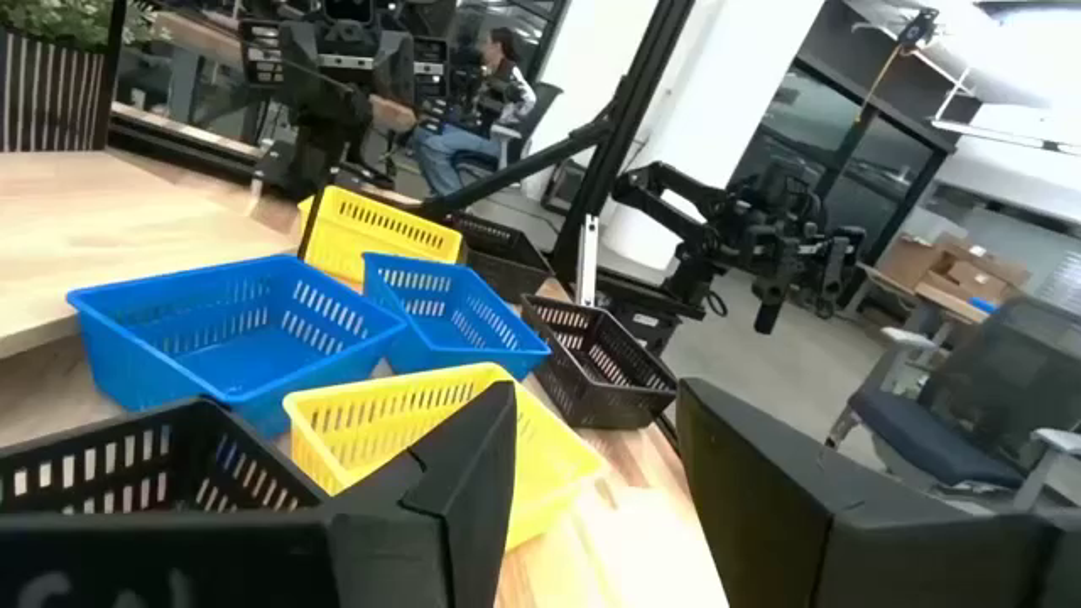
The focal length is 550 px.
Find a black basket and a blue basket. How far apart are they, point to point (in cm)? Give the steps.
Black basket: at (595, 347), depth ≈ 60.7 cm
Blue basket: at (245, 331), depth ≈ 39.5 cm
Difference across the image ≈ 27.4 cm
Depth difference = 60.7 − 39.5 = 21.2 cm
Total distance = √(difference across the image² + depth difference²) = √(27.4² + 21.2²) = 34.6 cm
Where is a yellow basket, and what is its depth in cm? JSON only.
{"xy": [362, 421], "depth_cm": 31.5}
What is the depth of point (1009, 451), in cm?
198.0
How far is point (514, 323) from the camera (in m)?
0.488
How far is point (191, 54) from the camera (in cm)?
169.8
